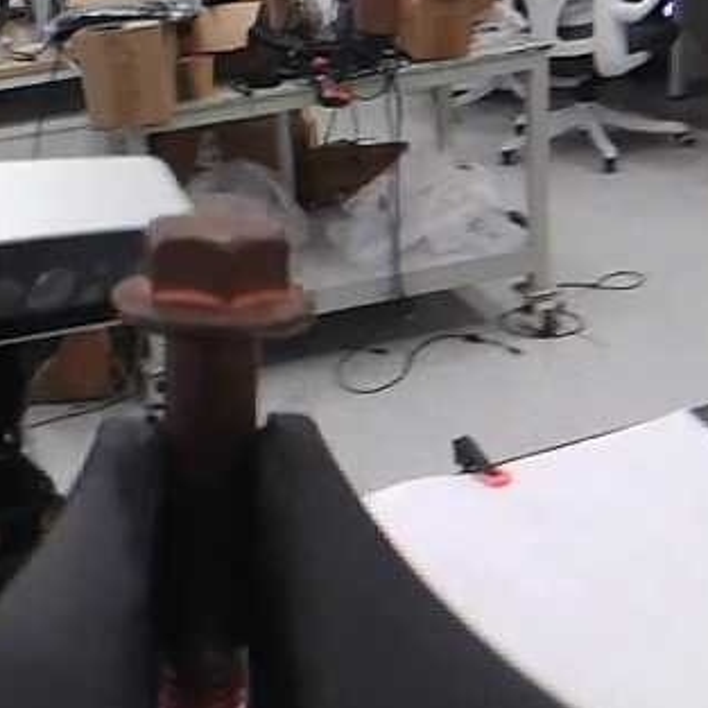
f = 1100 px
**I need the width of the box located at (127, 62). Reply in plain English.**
0.19 m wide.

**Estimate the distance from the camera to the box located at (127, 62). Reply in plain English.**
The depth is 2.19 m.

